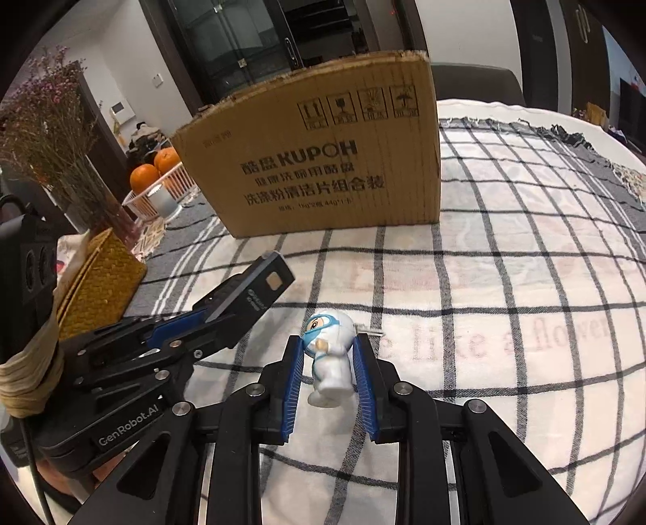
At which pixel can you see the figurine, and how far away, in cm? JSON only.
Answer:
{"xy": [328, 360], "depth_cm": 10.8}

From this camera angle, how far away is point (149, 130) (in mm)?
1276

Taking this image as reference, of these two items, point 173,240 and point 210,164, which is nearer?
point 210,164

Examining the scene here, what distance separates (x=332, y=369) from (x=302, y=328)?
8.3cm

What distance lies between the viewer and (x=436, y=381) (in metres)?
0.133

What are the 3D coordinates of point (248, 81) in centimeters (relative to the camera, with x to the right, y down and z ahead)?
(-50.6, -127.6, 118.3)

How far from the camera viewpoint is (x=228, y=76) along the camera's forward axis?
114.6 centimetres

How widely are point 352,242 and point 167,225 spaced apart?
13.73 inches

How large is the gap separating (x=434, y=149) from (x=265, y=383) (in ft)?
0.589

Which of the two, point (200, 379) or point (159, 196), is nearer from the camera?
point (200, 379)

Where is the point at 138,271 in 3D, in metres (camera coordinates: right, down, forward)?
(-0.288, -0.010, 0.301)

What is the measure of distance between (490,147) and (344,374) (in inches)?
15.04

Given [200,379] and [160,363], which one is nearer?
[160,363]

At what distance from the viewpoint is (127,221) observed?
16.00 inches

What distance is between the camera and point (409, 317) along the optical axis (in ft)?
0.545

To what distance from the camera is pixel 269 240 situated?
0.871 feet

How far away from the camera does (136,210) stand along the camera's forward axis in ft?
1.473

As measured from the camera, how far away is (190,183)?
0.474 m
